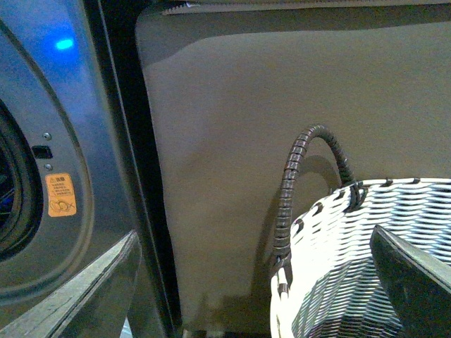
In the left-right direction, how far is the machine at (64,141) from the fingers? (Unit: cm)

17.8 left

how much distance between gripper fingers and the dark wrapped handle at (292,183)
(Unit: cm) Leave out the unit.

10.5

